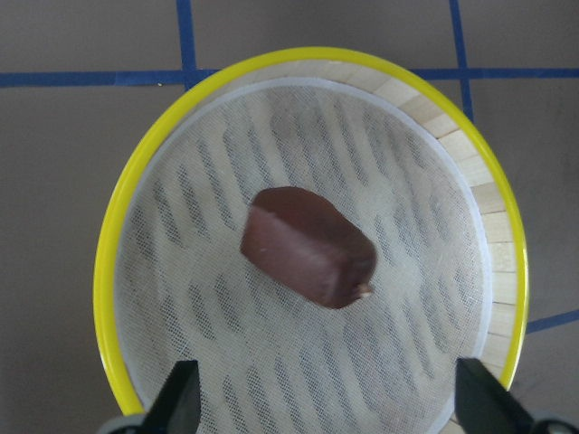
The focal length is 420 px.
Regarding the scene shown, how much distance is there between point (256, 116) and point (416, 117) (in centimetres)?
9.8

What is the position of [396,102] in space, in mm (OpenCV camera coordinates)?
(61, -67, 248)

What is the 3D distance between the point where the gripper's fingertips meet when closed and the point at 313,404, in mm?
87

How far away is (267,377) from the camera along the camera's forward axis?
0.230 m

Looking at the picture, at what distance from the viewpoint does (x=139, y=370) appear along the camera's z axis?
20.2 cm

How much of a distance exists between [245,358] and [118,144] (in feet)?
0.543

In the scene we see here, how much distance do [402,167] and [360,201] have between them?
0.034m

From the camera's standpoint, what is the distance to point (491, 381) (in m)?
0.127

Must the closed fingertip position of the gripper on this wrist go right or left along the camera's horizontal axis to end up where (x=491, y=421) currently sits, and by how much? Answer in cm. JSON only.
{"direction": "right", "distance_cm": 4.5}

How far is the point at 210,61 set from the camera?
0.305m

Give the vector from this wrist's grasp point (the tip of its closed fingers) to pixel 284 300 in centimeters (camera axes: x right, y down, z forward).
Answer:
(-1.7, -1.0, 8.0)

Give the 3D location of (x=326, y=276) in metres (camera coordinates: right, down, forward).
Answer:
(0.017, 0.032, 0.223)

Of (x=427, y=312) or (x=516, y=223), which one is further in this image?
(x=427, y=312)

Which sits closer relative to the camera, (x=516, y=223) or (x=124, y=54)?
(x=516, y=223)

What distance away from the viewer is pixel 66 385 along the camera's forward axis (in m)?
0.266

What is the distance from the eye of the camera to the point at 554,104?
0.409 m

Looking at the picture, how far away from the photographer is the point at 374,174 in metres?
0.262

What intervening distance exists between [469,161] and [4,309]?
0.979 ft

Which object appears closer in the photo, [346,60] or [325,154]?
[346,60]

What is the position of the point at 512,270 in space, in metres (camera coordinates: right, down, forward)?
(0.126, 0.032, 0.241)

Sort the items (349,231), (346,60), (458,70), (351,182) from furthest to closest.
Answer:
(458,70) → (351,182) → (349,231) → (346,60)

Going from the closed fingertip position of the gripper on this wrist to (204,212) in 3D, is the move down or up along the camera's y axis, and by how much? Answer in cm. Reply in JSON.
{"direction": "up", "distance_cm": 6.0}

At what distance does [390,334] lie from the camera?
255 millimetres

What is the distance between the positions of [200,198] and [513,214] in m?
0.177

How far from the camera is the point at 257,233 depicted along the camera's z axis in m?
0.230

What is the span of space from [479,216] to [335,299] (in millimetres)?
107

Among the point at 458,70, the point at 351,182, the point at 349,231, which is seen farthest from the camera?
the point at 458,70
